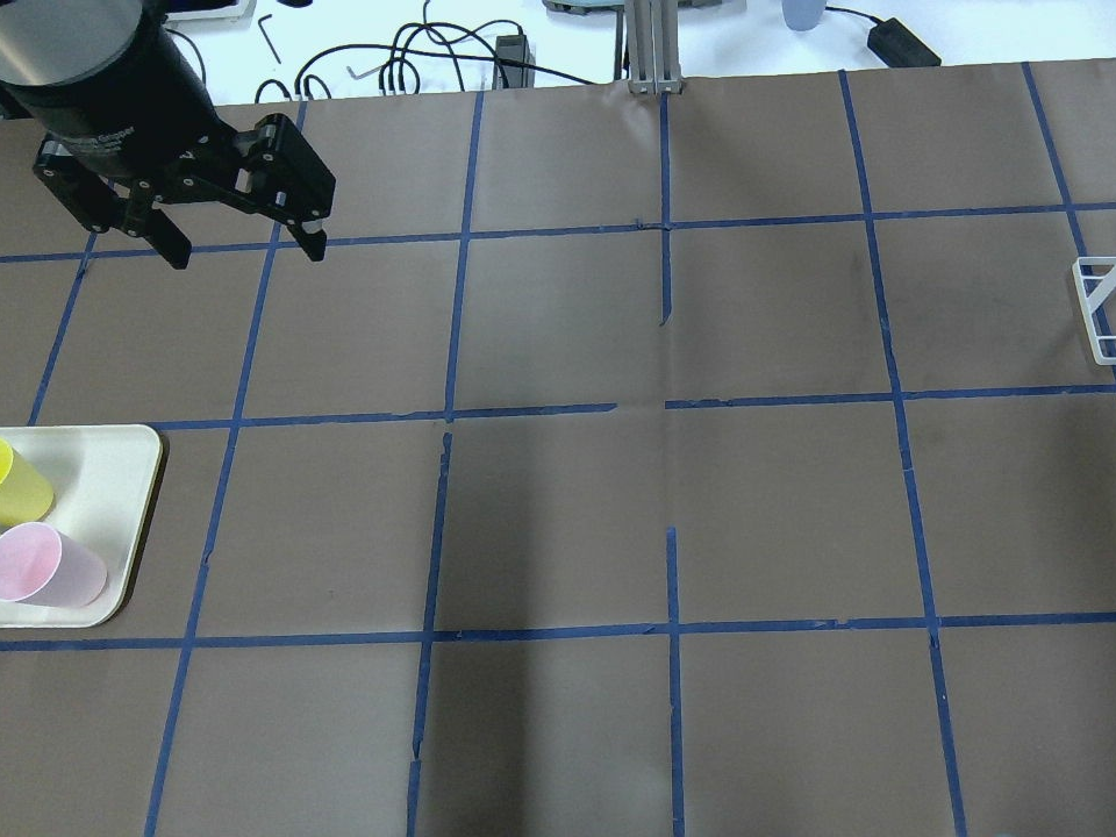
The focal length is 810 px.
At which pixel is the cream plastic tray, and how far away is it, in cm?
(101, 478), 87.8 cm
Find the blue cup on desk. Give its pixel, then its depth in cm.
(802, 15), 118.8 cm
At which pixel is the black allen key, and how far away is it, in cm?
(259, 23), 128.9 cm
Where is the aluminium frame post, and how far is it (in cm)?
(653, 51), 100.3 cm
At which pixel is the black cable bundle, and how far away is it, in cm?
(415, 40), 123.1 cm
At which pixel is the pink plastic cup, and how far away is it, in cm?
(36, 565), 80.8 cm
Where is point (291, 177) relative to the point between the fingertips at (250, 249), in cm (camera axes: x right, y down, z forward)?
6.2, -2.4, -7.9
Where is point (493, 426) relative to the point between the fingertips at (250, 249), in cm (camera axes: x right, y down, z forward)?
9.2, 12.0, 35.0
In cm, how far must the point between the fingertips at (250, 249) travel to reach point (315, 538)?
39.3
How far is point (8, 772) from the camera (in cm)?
76.7
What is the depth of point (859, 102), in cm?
104.4
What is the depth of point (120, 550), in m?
0.842
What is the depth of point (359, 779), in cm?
74.4
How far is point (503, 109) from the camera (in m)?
1.078
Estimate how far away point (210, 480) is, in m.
0.875
